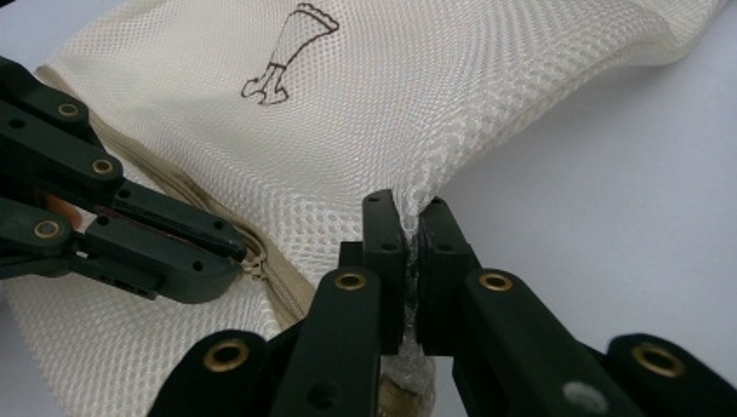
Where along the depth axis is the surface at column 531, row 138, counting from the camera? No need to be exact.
Depth: 8 in.

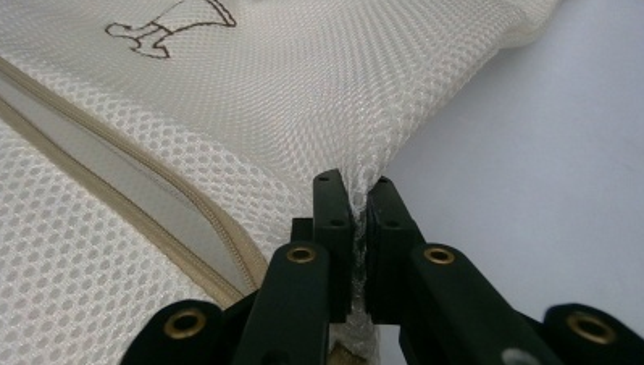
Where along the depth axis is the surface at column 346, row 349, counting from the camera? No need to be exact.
Depth: 3 in.

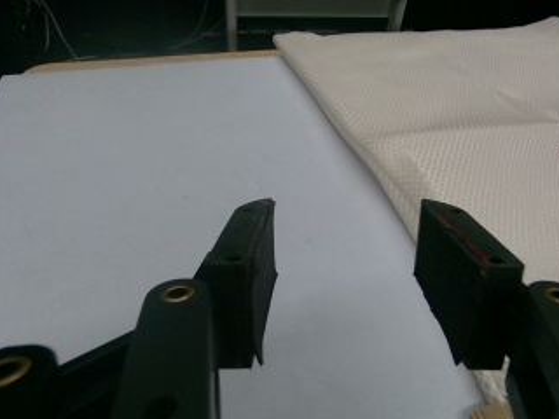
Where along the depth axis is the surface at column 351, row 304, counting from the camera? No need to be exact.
Depth: 8 in.

